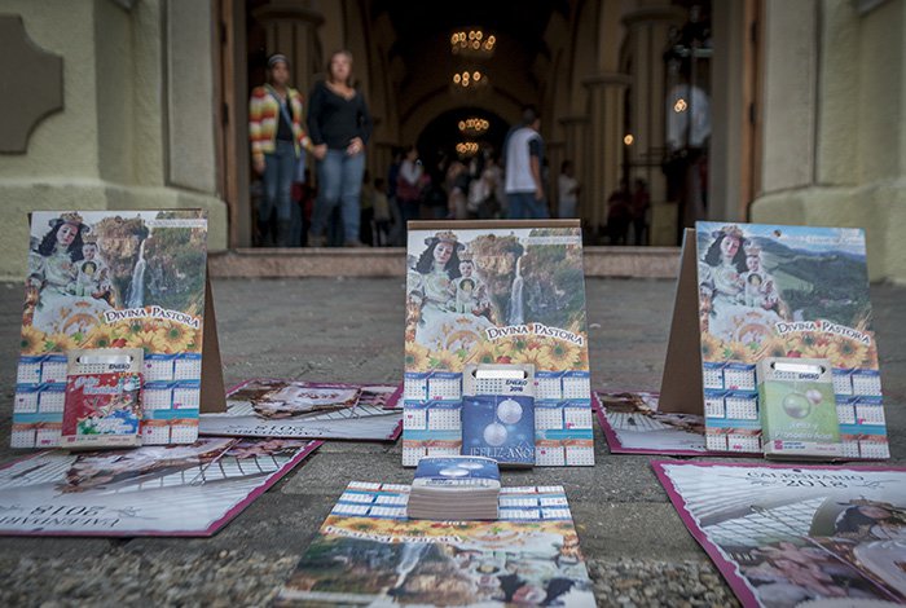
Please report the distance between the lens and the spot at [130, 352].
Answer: 115.9 centimeters.
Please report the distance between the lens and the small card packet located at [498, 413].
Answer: 109.7 centimeters.
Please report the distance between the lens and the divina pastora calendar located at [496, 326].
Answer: 113.0 centimeters.
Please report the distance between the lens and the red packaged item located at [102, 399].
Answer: 114.3 centimeters.
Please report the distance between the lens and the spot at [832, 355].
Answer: 114.7 centimeters.
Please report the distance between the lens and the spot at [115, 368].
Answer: 115.2 centimeters.
